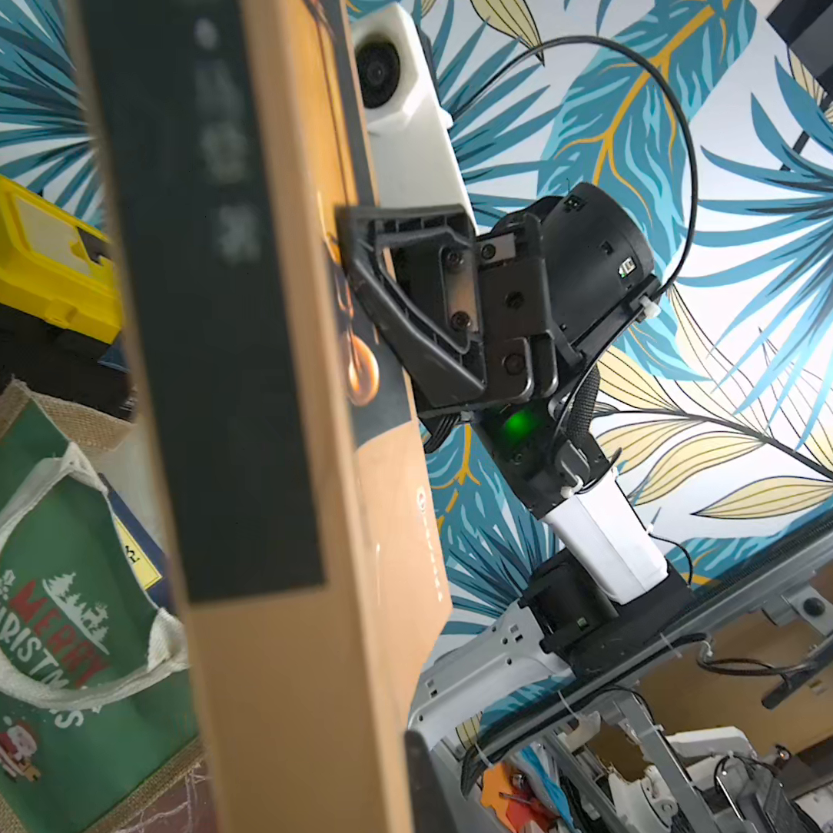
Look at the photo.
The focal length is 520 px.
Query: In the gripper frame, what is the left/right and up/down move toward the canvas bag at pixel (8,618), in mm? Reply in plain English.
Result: The alignment correction needed for the canvas bag at pixel (8,618) in the end effector's frame is 241 mm left and 165 mm down.
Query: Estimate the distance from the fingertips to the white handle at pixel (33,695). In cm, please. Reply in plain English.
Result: The white handle at pixel (33,695) lies roughly 32.3 cm from the fingertips.
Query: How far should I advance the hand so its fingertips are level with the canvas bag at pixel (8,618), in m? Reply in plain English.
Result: The along-axis distance from the fingertips to the canvas bag at pixel (8,618) works out to 0.208 m.
